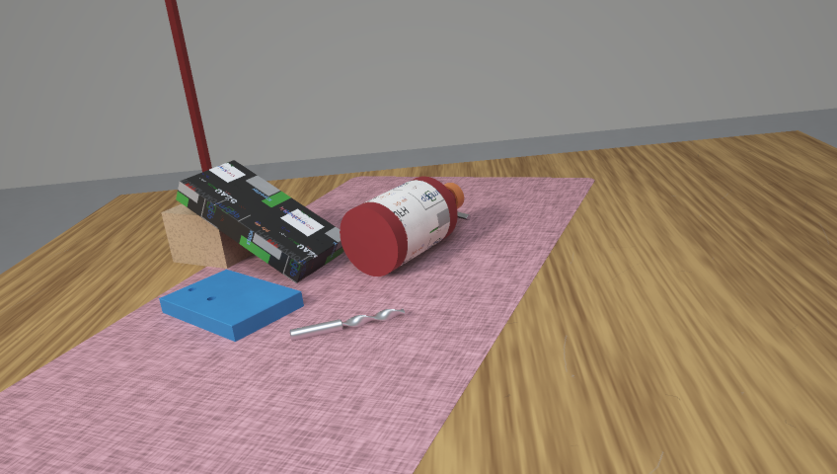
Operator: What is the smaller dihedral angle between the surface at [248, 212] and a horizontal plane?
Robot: 30 degrees
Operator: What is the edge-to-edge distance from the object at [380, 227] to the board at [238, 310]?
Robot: 74 mm
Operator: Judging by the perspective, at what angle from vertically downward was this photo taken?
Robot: 70 degrees
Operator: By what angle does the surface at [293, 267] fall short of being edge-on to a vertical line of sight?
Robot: 1 degree
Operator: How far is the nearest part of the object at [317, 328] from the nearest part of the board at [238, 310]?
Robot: 37 mm
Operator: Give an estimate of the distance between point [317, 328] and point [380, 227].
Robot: 122 mm
